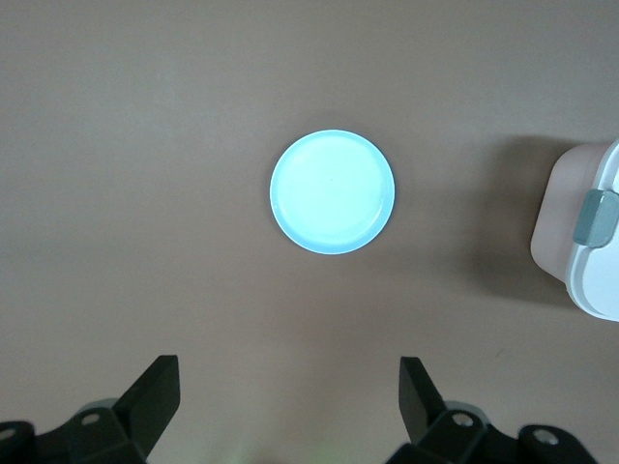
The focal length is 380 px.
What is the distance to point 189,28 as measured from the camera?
530 mm

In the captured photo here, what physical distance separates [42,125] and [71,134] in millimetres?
45

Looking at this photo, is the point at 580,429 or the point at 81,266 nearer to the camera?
the point at 81,266

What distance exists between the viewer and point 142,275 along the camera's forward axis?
0.611m

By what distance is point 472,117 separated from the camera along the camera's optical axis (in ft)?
1.801

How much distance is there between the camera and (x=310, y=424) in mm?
665

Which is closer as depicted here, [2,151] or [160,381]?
[160,381]

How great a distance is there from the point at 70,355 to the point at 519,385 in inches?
30.71

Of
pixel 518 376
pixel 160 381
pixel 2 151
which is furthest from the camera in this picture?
pixel 518 376

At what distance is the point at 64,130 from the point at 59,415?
503mm

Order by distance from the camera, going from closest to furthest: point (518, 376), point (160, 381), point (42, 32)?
point (160, 381) → point (42, 32) → point (518, 376)

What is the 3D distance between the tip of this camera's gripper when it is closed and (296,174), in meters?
0.429

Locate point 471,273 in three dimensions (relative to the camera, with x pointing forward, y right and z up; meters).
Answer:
(0.599, 0.255, -0.059)

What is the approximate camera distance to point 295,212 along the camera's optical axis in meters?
0.577

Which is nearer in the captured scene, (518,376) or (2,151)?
(2,151)

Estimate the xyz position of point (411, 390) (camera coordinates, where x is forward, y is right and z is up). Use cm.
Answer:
(13.1, 3.5, -5.4)

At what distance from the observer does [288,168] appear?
560 millimetres

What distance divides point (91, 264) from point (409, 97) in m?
0.565

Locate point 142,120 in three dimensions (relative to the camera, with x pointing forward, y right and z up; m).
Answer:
(0.559, -0.255, 0.174)

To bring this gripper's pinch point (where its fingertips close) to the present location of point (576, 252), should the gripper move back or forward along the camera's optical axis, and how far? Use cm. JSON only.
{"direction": "forward", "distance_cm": 27.5}

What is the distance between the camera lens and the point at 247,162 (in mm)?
569

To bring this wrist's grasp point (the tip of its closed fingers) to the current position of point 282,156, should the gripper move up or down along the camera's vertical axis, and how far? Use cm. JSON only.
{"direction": "up", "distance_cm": 17.9}

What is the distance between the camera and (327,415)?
661mm

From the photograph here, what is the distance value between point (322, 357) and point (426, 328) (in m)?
0.180

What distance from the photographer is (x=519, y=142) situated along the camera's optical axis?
0.555 meters

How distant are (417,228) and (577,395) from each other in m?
0.416

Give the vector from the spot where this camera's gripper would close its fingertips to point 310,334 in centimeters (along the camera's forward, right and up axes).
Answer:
(46.3, 0.8, -10.3)
